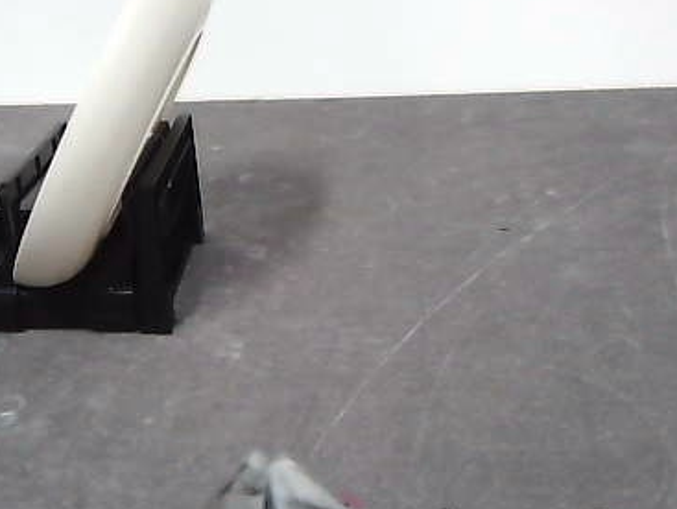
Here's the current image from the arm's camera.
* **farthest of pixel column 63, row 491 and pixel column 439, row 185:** Pixel column 439, row 185
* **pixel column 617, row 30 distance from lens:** 76 cm
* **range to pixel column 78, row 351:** 40 cm
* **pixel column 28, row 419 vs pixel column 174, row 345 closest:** Pixel column 28, row 419
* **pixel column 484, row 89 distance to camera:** 78 cm
